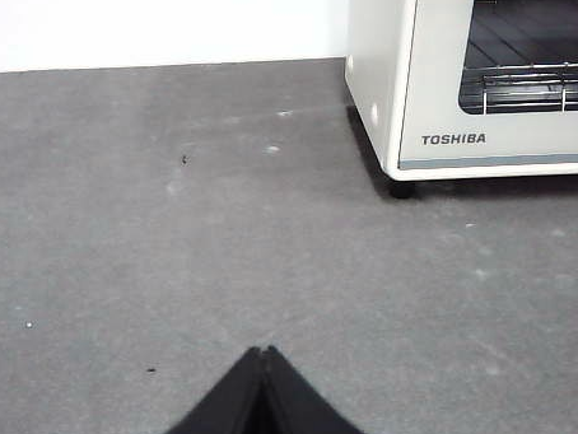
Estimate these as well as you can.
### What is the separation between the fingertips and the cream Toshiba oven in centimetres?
30.4

